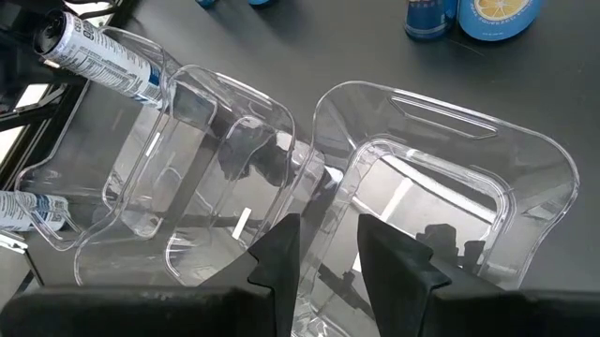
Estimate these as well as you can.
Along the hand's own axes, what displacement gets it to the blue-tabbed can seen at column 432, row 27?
120 mm to the right, 84 mm up, 234 mm forward
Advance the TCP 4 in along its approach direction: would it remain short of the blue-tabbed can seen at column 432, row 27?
yes
